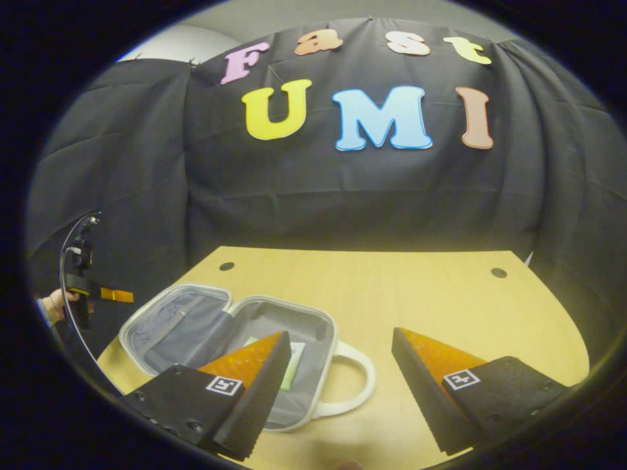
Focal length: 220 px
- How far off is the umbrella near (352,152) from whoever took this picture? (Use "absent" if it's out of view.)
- absent
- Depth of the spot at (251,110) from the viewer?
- about 76.1cm
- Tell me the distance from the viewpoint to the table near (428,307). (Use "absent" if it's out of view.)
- about 40.3cm
